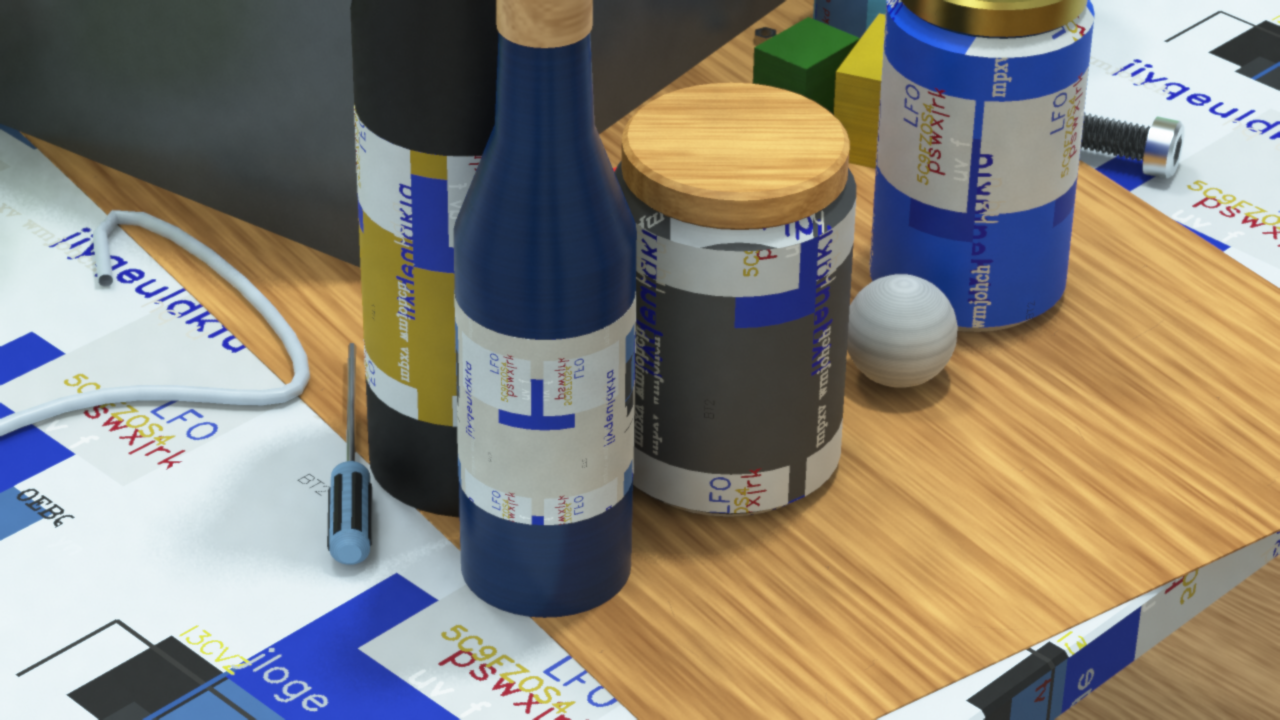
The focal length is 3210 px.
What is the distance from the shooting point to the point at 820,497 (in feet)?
3.810

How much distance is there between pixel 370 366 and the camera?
1138 millimetres

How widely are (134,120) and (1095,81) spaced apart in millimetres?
422

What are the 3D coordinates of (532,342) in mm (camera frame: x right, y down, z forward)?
(-35, -6, 1038)

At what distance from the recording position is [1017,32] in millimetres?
1175

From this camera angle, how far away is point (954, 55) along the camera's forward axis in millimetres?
1180

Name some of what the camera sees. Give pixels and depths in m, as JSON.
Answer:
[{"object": "ball", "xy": [901, 331], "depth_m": 1.192}]

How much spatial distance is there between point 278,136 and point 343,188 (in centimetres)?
3.5

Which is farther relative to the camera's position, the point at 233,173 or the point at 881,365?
the point at 233,173

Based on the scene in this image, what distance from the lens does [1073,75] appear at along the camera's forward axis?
1.197 meters

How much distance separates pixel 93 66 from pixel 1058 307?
0.407 meters

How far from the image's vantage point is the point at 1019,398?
1.215 m

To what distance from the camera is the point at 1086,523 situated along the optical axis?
3.775 feet

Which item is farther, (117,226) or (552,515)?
(117,226)

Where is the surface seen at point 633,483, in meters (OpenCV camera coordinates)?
(-0.002, 0.044, 1.156)

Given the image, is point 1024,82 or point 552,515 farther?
point 1024,82

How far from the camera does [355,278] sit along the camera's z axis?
1.277 m

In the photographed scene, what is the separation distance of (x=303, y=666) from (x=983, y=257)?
318 millimetres
